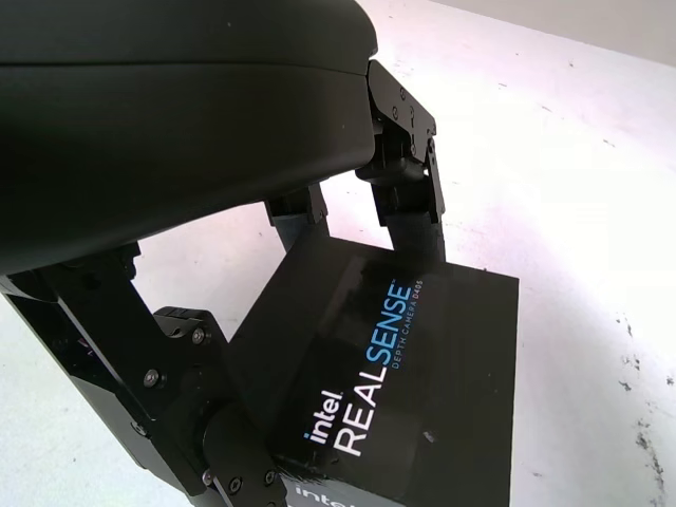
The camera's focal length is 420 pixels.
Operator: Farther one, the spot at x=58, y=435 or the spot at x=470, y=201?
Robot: spot at x=470, y=201
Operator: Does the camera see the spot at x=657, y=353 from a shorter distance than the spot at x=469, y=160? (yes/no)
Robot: yes
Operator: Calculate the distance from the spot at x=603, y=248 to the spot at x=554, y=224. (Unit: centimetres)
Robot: 4.4
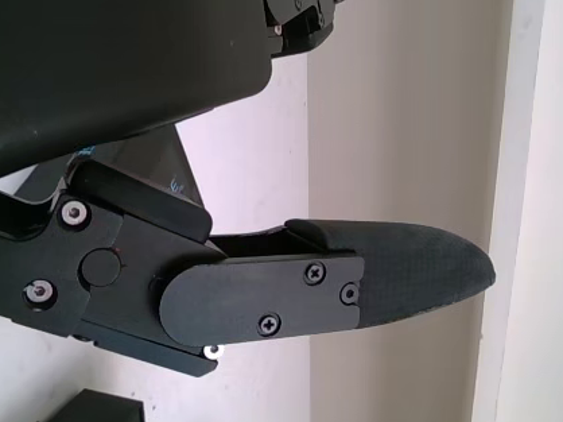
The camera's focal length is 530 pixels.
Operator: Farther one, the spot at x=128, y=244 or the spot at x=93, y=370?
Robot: spot at x=93, y=370
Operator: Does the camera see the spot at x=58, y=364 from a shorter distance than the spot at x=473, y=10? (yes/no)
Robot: yes
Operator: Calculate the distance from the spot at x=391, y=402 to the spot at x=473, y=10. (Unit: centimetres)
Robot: 44.5
